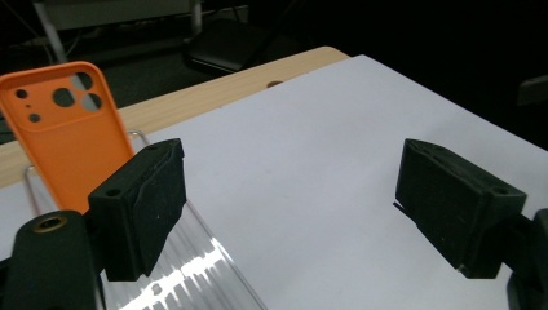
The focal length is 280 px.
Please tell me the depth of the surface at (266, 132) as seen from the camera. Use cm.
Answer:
About 41.3cm.
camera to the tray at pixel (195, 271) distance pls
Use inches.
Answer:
About 10.3in.
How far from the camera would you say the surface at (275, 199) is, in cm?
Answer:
About 33.3cm.
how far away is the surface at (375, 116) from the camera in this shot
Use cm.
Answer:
About 47.9cm.
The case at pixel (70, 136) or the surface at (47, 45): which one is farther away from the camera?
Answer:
The surface at (47, 45).
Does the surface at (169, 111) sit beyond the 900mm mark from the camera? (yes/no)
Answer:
No.
